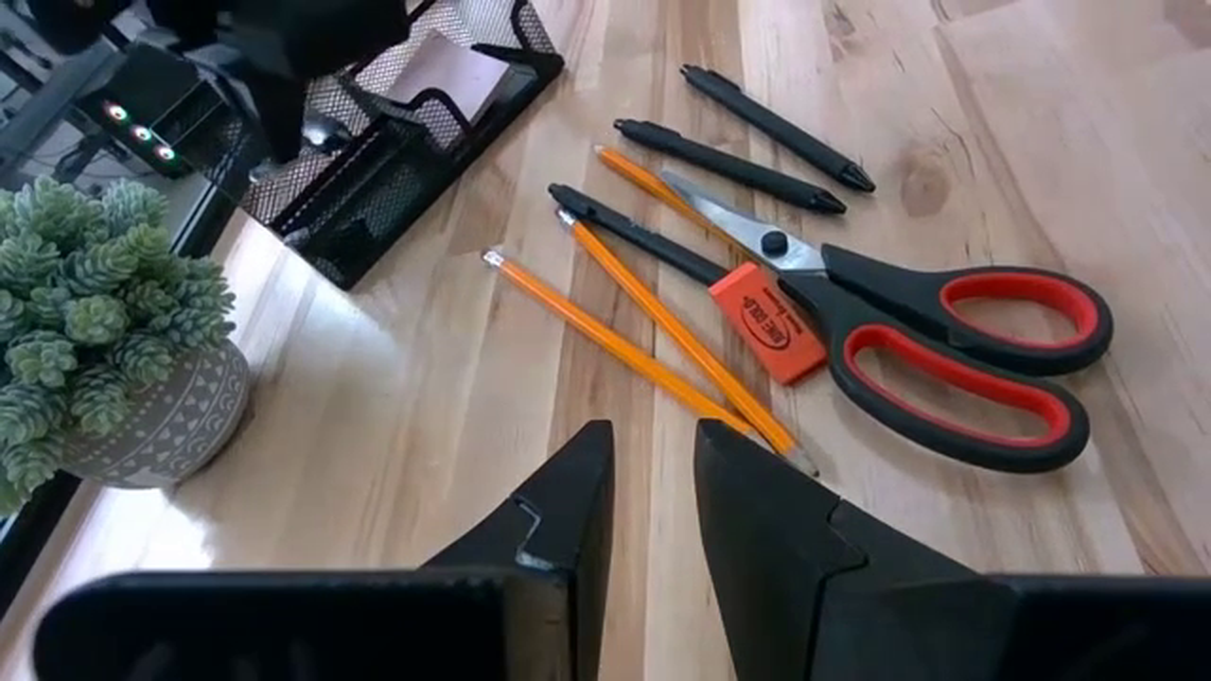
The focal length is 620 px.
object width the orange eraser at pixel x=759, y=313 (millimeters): 20
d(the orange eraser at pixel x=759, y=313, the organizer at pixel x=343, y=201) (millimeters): 255
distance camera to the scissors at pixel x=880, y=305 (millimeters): 207
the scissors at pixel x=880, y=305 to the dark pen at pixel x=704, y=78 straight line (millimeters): 179
